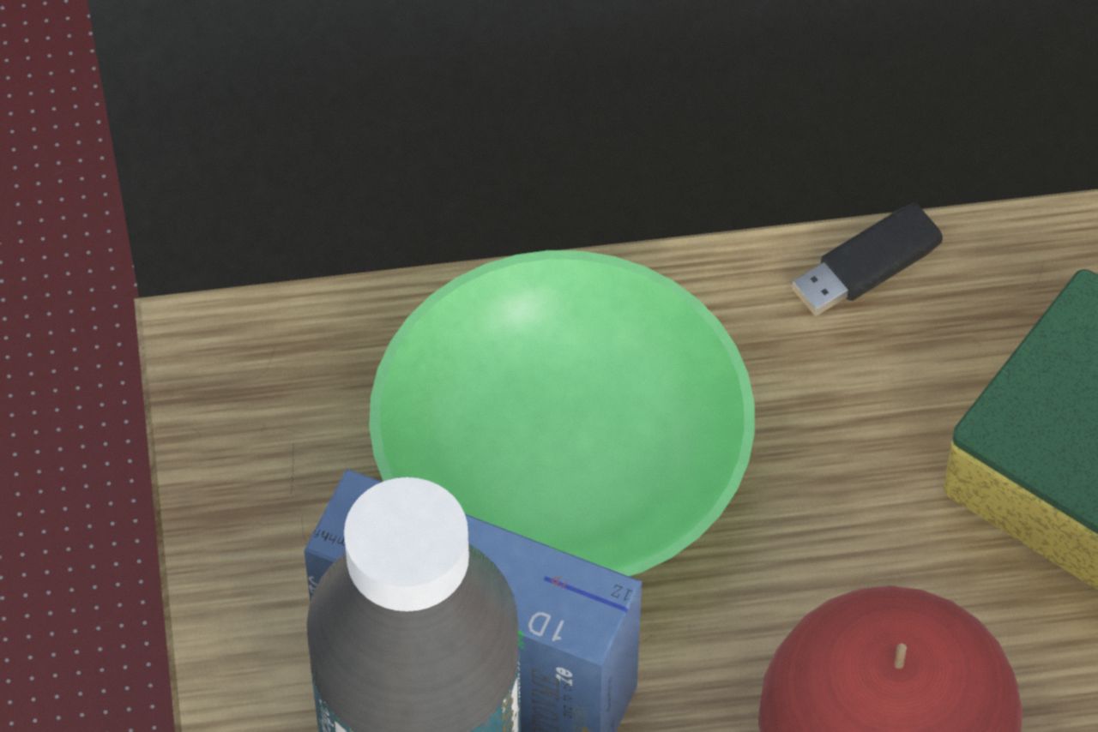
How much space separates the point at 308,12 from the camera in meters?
1.392

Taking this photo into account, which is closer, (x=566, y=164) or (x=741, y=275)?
(x=741, y=275)

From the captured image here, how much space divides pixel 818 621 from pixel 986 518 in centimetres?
9.5

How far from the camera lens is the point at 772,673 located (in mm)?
1093

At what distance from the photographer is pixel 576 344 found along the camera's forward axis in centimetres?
119.1

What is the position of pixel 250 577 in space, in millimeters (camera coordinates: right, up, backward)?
(-86, -61, -1160)

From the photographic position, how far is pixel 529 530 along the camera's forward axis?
1.163m

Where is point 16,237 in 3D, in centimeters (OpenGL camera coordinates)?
(-29.3, 7.1, -222.3)

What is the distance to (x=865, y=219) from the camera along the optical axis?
1220mm

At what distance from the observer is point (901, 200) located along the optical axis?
155.2 cm

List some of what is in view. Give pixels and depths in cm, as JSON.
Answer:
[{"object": "bottle", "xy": [413, 622], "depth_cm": 99.1}, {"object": "bowl", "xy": [570, 405], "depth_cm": 118.3}]

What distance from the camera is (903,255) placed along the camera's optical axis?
1.204m

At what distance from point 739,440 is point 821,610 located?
0.252 ft

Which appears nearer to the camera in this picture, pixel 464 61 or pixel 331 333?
pixel 331 333

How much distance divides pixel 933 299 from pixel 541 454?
129 mm

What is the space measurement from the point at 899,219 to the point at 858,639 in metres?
0.178

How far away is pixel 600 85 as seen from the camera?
4.775 ft

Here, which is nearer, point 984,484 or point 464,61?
point 984,484
